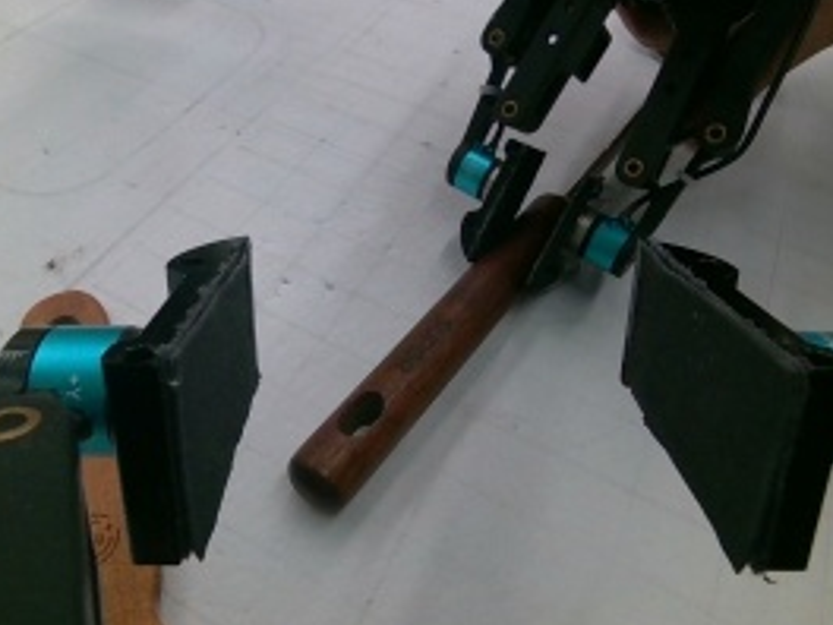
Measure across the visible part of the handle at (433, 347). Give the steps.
Real size ≈ 1.6 cm
Edges: (412, 328), (456, 369)
Size in the image = √((456 − 412)² + (369 − 328)²) = 60 px
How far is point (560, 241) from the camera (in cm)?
20.7
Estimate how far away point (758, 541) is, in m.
0.073
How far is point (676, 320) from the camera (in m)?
0.089
